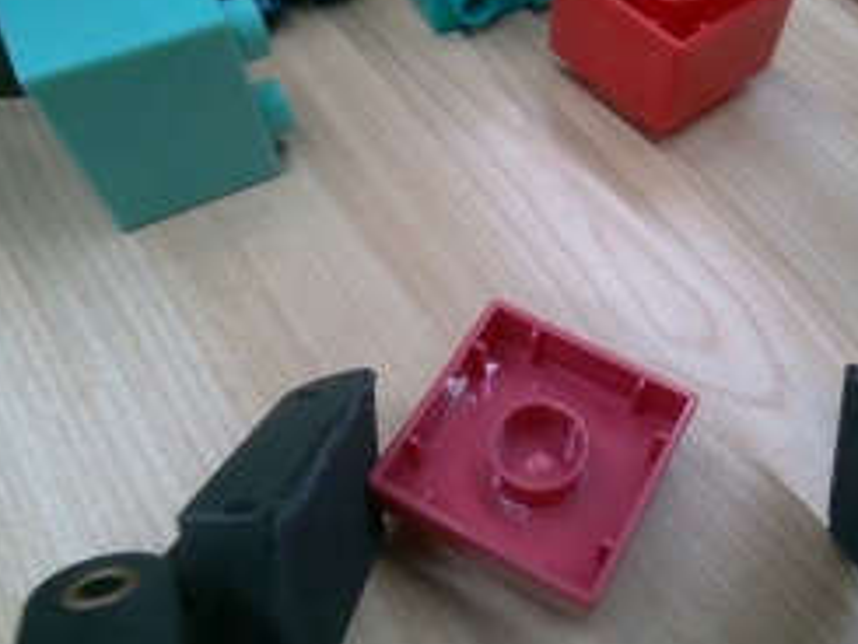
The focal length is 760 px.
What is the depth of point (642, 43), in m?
0.129
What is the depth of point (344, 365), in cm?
11.8
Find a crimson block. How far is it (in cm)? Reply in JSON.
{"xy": [667, 8], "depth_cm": 13.2}
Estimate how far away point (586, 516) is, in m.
0.102
